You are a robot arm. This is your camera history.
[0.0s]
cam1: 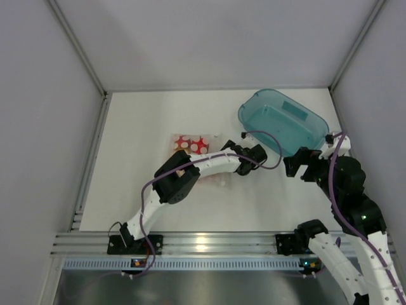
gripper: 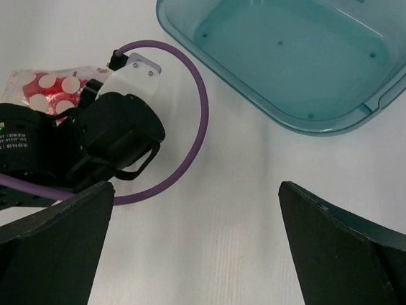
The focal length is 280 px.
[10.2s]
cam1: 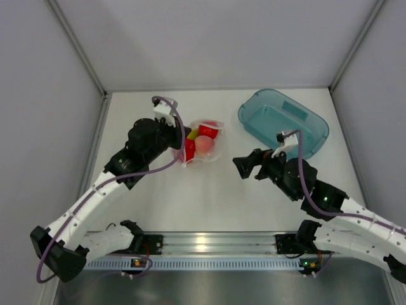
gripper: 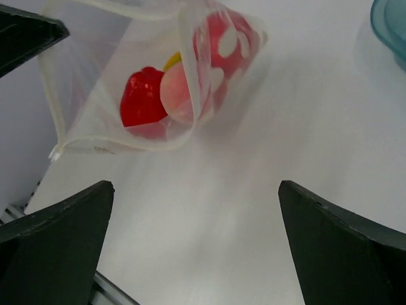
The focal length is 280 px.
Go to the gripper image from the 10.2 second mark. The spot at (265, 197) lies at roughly 400 millimetres from the camera.
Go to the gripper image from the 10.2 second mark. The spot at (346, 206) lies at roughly 347 millimetres from the camera.
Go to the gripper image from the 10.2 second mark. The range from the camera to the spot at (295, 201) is 126 millimetres.
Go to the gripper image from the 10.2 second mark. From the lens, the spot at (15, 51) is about 224 millimetres away.
